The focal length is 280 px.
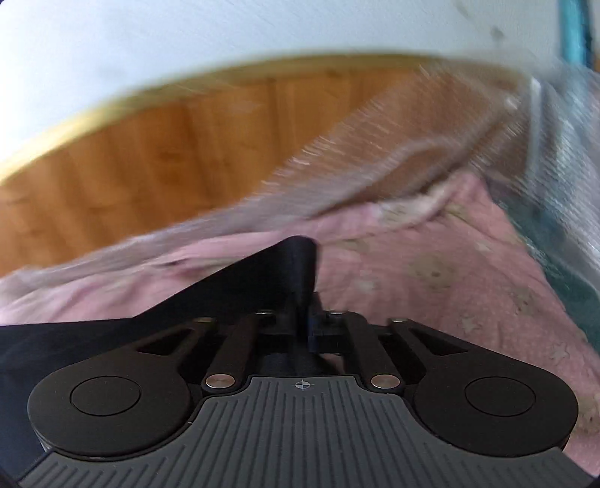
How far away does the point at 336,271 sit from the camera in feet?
1.186

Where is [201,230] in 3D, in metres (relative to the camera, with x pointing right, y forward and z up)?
(-0.129, 0.327, 0.015)

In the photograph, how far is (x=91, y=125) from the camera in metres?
0.211

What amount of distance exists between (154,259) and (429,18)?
458 mm

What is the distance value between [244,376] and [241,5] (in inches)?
11.34

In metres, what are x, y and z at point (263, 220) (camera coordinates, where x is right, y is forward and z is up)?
(-0.053, 0.337, 0.027)

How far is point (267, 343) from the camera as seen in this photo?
87 millimetres

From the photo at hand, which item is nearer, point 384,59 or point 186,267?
point 384,59

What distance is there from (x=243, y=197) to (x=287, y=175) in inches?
2.23

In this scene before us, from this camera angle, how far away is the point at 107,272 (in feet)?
1.051

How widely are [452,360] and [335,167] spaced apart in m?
0.278

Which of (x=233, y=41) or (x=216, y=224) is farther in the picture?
(x=216, y=224)

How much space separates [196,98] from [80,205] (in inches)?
7.59

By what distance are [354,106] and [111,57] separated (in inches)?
10.43

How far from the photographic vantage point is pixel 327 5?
205mm

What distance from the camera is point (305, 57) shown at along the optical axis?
237 mm

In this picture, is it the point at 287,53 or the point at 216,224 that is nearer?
the point at 287,53

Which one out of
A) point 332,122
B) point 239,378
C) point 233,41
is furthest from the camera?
point 332,122

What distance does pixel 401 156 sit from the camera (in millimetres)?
315

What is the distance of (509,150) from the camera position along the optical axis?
0.328m

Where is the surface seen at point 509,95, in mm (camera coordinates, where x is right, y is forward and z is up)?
(294, 288, 213)

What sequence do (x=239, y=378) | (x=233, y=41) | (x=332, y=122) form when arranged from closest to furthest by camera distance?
(x=239, y=378) < (x=233, y=41) < (x=332, y=122)

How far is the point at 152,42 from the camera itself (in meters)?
0.185
